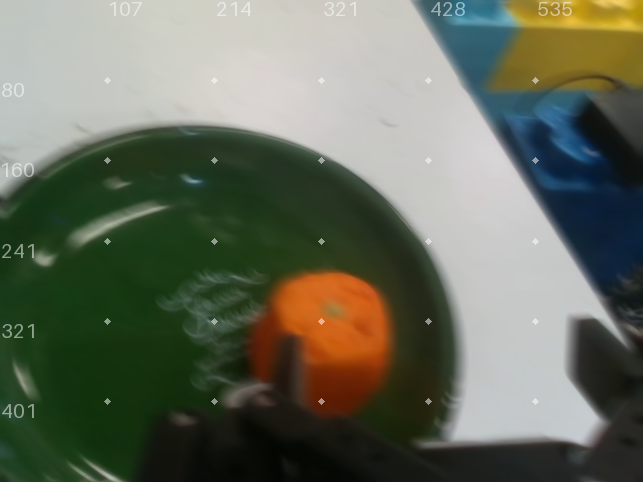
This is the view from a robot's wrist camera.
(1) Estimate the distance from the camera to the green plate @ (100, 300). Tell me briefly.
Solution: Approximately 28.7 cm.
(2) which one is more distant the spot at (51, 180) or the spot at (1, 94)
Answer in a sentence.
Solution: That would be the spot at (1, 94).
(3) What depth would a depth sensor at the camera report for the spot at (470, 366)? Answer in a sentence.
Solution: I'd say 32.4 cm.
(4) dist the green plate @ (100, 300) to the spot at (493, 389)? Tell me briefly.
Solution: Looks like 20.2 cm.
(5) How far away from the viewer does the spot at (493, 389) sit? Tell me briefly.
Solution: Somewhere near 31.9 cm.
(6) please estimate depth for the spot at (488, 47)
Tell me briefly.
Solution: About 112.0 cm.
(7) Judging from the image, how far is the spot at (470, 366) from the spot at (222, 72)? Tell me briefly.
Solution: Somewhere around 25.4 cm.
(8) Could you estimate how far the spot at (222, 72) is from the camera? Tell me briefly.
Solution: Roughly 42.1 cm.
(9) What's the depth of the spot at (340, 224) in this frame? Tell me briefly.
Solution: 34.0 cm or so.
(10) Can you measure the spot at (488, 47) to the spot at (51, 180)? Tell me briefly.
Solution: About 99.1 cm apart.
